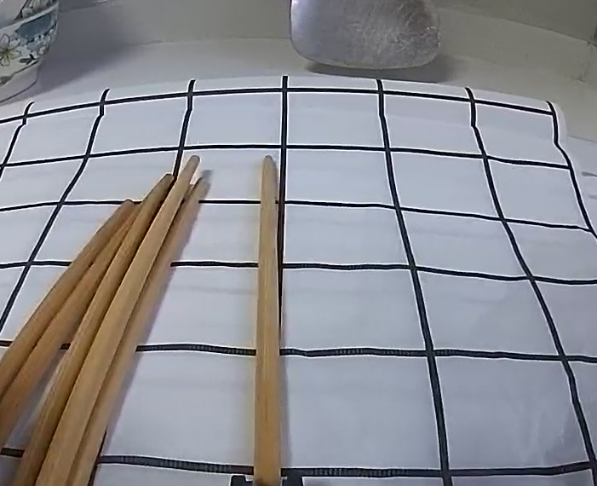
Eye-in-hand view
1. Figure out whether pixel column 151, row 276 or pixel column 570, row 54 is nearer the camera.
A) pixel column 151, row 276
B) pixel column 570, row 54
A
2. quick q: pixel column 554, row 95 under 20cm from the cam?
A) Yes
B) No
B
3. What's the distance to pixel column 409, row 423 from the camera position?
A) 13.6cm
B) 22.9cm
A
4. Can you tell how far pixel column 595, row 268 is from the camera?
A) 19.4cm
B) 12.2cm
A
5. Distance between pixel column 7, row 176 and pixel column 570, row 54 please
A) 43.7cm
B) 26.7cm
A
6. What's the depth of pixel column 324, row 301 in this frame?
A) 36.8cm
B) 17.2cm
B
7. Pixel column 409, row 423 and pixel column 595, row 268: distance?
A) 11.7cm
B) 23.0cm
A
8. What's the range from the camera to pixel column 7, row 176?
A) 12.3cm
B) 6.5cm
C) 23.4cm
C
